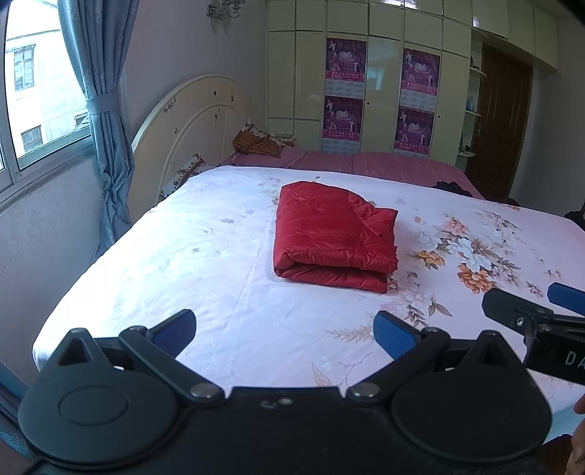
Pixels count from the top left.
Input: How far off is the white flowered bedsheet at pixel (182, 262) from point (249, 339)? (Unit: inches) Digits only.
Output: 9.4
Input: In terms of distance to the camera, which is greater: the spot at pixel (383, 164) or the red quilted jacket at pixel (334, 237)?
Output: spot at pixel (383, 164)
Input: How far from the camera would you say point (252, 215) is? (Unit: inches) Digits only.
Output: 26.7
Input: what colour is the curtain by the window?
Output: greyish blue
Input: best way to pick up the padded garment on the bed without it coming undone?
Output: support it from underneath, keep level
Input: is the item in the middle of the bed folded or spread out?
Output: It's folded up into a compact bundle.
